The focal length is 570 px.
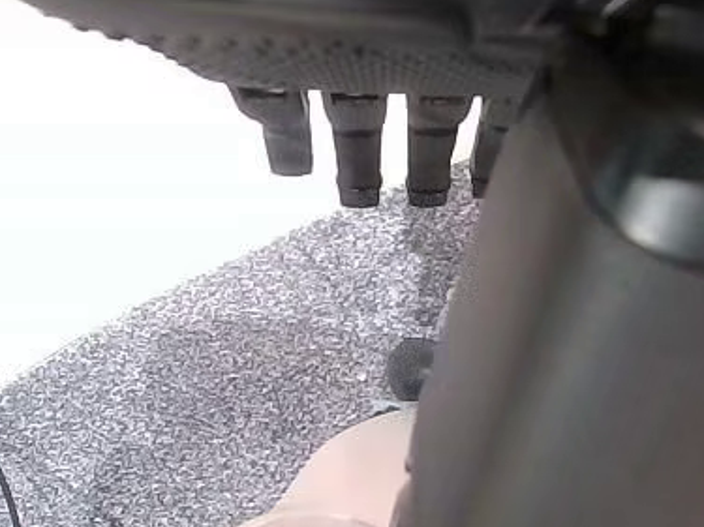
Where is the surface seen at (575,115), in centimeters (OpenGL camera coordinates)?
(3.0, 2.0, -7.3)

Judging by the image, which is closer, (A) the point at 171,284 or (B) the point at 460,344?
(B) the point at 460,344

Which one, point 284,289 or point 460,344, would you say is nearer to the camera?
point 460,344

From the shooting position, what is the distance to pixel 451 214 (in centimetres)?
50.1

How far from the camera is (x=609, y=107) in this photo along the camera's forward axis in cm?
9.8

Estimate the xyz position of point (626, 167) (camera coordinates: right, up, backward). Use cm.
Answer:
(4.7, 1.7, -9.5)

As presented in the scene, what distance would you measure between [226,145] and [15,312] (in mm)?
247

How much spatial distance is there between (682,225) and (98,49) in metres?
0.575

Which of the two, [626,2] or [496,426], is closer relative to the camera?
[626,2]

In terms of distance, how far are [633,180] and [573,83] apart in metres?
0.033

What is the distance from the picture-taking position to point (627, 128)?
0.313 feet

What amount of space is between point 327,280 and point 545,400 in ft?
1.338

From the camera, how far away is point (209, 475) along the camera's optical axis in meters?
0.520

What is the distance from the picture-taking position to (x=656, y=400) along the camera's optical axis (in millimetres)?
102

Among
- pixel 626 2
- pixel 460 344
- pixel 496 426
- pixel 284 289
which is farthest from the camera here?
pixel 284 289

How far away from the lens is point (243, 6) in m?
0.070

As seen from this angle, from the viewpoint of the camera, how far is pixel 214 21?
0.236 ft

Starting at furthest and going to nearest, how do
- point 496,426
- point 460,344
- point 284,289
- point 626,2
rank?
1. point 284,289
2. point 496,426
3. point 460,344
4. point 626,2

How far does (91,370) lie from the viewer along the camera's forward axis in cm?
53.5

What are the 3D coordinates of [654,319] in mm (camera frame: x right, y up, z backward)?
(53, -10, -97)

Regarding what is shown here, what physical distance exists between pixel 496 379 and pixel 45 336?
52.7 centimetres

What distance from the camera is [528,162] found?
74 mm
